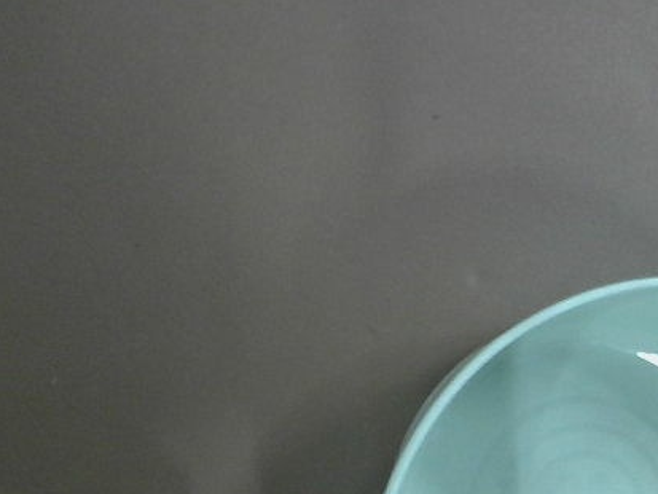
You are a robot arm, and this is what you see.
Q1. Say the depth of the bowl at x=634, y=469. In m, please. Answer in JSON.
A1. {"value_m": 0.186}

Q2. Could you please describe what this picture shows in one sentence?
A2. Part of a shiny, pale turquoise bowl-like dish sits at the lower right on a plain dark grey surface.

Q3. From this vantage point, how far off is the spot at pixel x=630, y=153 (m)? Answer in JSON.
A3. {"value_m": 0.187}

Q4. how far away is the spot at pixel x=37, y=308 from the camera in this shot
In m, please. Answer in JSON.
A4. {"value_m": 0.177}

Q5. Depth of the spot at pixel x=446, y=179 from the viewer (m)? Answer in JSON.
A5. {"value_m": 0.183}

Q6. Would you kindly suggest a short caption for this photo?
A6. Turquoise dish on a grey surface

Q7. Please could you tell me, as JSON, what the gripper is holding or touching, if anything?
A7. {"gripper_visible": false, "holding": null, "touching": null}

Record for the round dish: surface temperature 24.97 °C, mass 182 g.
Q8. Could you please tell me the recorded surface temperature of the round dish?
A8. 24.97 °C

